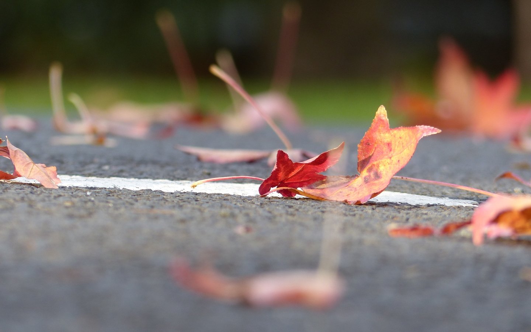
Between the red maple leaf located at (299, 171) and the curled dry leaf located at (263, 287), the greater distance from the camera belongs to the red maple leaf.
